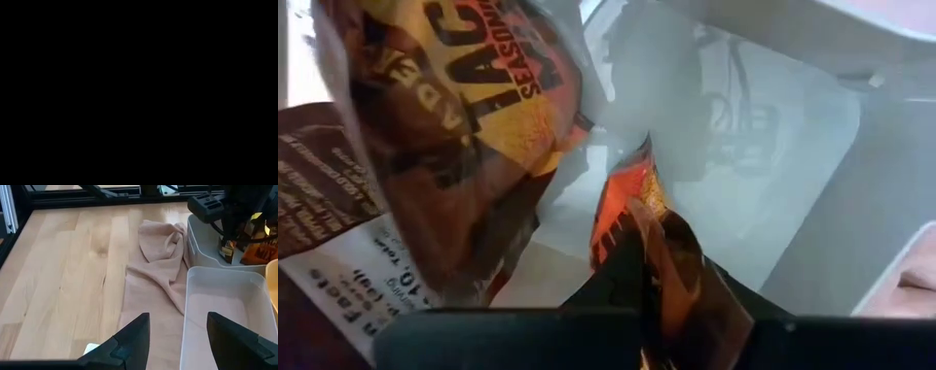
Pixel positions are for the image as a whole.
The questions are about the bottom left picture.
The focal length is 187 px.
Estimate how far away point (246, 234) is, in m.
0.34
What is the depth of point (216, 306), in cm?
34.5
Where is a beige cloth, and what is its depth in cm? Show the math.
Location: (156, 283)
Edges: (124, 296), (184, 301)
Apparent span = sqrt((184 - 124)^2 + (301 - 296)^2) = 60 px
True span: about 11.4 cm
Distance = focal length * true span / apparent span = 187 * 11.4 / 60 = 35.5 cm
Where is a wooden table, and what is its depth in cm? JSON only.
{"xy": [57, 271], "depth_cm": 40.0}
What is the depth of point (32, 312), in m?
0.34
